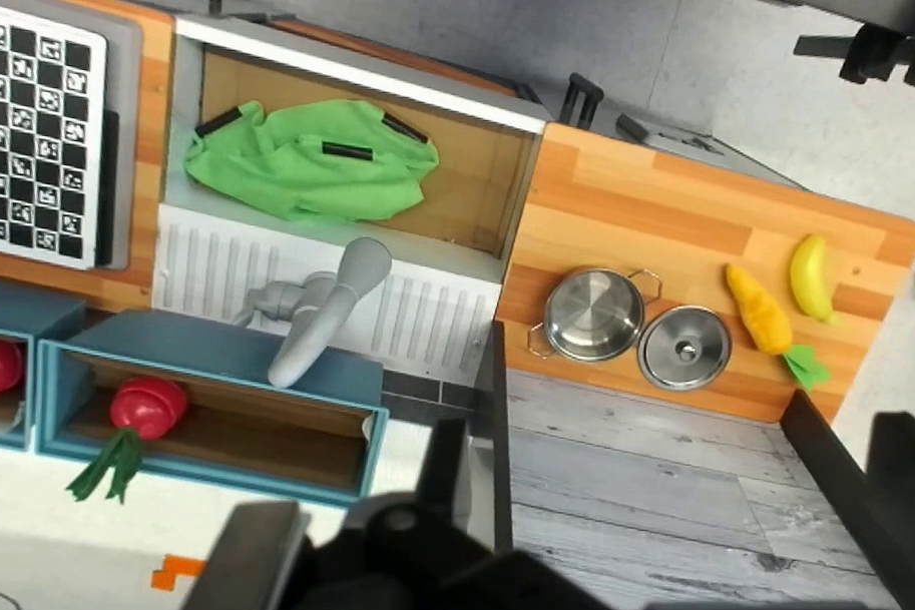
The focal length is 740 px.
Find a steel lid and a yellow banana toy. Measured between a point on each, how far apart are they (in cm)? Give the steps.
Steel lid: pixel (683, 347), depth ≈ 77.9 cm
Yellow banana toy: pixel (811, 278), depth ≈ 74.3 cm
Difference in the image plane ≈ 14.0 cm
Depth difference = 77.9 − 74.3 = 3.6 cm
Straight-line distance = √(difference in the image plane² + depth difference²) = √(14.0² + 3.6²) = 14.5 cm
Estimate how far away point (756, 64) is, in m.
1.24
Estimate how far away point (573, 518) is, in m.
0.58
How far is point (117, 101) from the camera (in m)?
0.62
